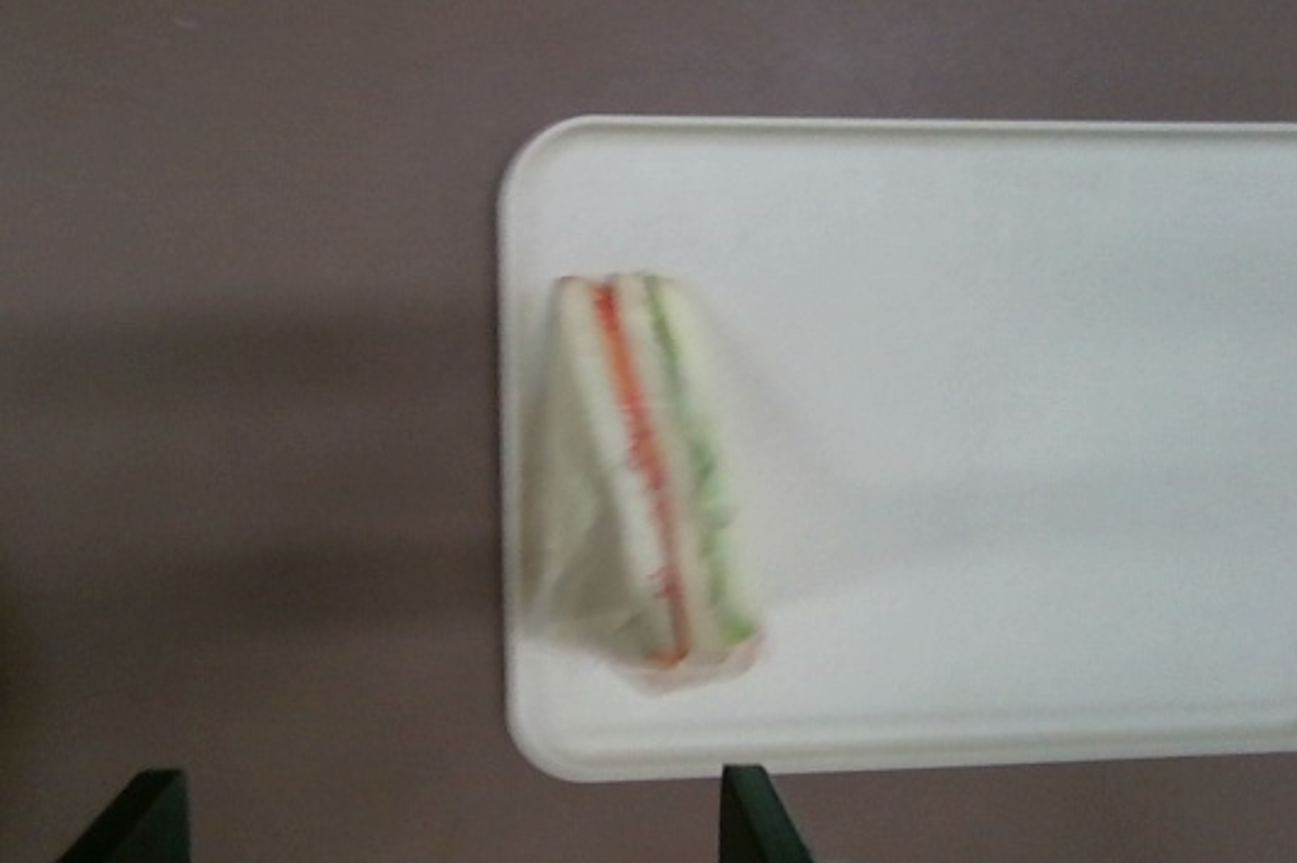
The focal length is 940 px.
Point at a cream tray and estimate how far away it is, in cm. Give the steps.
Pixel: (1021, 418)
Endpoints: (927, 122), (927, 767)
Apparent span = 767 − 122 = 645 px
Actual span ≈ 27.2 cm
Distance = focal length × actual span ÷ apparent span = 940 × 27.2 ÷ 645 = 39.6 cm
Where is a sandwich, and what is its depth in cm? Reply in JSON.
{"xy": [658, 478], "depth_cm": 30.4}
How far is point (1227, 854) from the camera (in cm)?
42.9
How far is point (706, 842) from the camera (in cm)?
41.1
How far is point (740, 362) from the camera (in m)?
0.370
